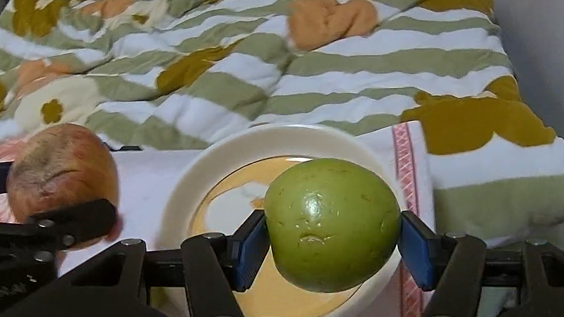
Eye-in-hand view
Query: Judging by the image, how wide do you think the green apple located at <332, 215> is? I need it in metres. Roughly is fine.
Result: I'd say 0.05 metres.
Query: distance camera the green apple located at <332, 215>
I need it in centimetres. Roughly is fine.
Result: Estimated at 12 centimetres.
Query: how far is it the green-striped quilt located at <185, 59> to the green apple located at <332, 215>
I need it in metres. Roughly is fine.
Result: My estimate is 0.79 metres.
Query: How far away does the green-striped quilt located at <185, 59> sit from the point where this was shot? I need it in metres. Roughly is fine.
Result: About 0.81 metres.
